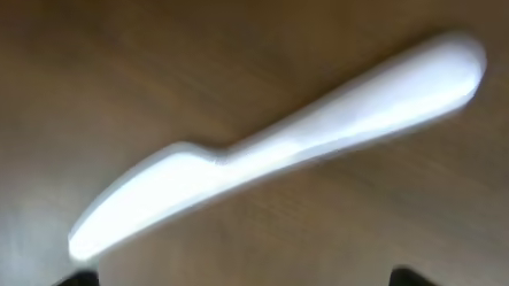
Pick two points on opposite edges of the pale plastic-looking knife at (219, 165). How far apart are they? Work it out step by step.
Actual size ≈ 17.7 cm
Edges: (75, 225), (484, 57)
Apparent size = √((484 - 75)² + (225 - 57)²) = 442 px
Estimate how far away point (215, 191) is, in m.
0.153
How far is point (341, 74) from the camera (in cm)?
13.6
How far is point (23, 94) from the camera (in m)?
0.162
